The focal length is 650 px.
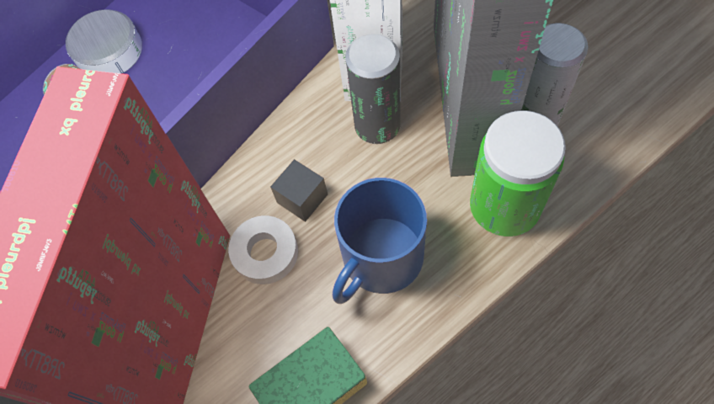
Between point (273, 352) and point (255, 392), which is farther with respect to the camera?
point (273, 352)

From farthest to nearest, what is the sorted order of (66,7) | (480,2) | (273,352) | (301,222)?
(66,7) > (301,222) > (273,352) > (480,2)

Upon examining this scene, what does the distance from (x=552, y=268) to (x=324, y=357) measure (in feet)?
3.281

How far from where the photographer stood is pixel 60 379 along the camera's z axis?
1.348 ft

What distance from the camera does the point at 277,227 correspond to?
0.685 m

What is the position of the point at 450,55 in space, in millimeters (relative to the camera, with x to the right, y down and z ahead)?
(92, -144, 640)

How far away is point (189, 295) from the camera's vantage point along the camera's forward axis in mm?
610

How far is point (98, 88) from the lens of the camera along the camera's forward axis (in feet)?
1.446

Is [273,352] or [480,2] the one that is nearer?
[480,2]

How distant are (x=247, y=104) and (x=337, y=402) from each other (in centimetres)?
33.1

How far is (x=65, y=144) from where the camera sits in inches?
16.66

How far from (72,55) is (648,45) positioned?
27.15 inches

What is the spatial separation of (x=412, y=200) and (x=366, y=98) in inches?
4.64

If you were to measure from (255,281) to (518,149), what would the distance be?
0.296 metres

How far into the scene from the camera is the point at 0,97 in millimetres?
797

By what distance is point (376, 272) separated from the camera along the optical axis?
1.991 feet

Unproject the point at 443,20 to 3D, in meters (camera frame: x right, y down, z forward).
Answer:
(0.091, -0.192, 0.690)

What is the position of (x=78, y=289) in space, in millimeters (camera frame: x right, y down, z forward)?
(-179, 57, 418)

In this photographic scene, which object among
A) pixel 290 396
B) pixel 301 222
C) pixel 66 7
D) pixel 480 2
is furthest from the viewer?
pixel 66 7

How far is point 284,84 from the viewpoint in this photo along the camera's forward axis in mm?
758

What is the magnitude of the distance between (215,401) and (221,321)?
0.257ft

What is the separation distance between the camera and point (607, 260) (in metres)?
1.485
